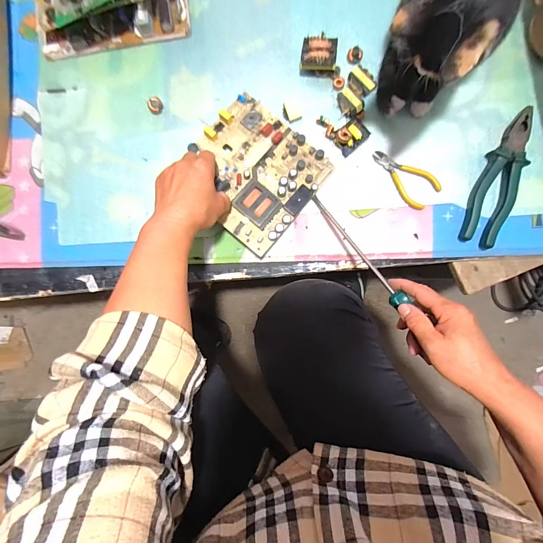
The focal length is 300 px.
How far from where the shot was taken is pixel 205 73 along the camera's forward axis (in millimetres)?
474

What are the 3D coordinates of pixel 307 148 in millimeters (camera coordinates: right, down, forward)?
(54, -185, 454)

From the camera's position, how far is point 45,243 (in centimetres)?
48.9

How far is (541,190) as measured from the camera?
43.7 centimetres

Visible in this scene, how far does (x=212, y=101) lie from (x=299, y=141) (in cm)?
15.4

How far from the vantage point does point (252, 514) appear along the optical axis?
22.4 cm

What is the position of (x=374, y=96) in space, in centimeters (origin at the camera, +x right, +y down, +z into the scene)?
(15.3, -26.1, 44.8)

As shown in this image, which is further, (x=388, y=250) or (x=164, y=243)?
(x=388, y=250)

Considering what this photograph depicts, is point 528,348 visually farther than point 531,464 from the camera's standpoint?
Yes

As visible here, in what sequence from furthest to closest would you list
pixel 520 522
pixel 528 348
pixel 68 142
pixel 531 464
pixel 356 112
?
pixel 528 348 > pixel 68 142 > pixel 356 112 > pixel 531 464 > pixel 520 522

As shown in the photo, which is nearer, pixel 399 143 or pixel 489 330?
pixel 399 143

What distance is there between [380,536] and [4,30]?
31.52 inches

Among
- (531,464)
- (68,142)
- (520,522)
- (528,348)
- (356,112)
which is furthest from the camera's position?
(528,348)

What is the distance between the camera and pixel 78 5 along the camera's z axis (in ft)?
1.36

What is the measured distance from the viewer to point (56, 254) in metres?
0.49

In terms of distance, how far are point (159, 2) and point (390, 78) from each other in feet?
1.20

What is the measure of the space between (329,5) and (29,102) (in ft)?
1.67

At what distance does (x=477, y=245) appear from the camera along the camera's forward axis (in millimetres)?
441

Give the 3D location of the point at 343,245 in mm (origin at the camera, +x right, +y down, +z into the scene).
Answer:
(109, -39, 458)

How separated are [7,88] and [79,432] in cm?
57.9

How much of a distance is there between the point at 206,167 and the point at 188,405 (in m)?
0.26

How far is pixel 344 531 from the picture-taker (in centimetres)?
19.9

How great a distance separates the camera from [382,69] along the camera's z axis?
44.2 cm
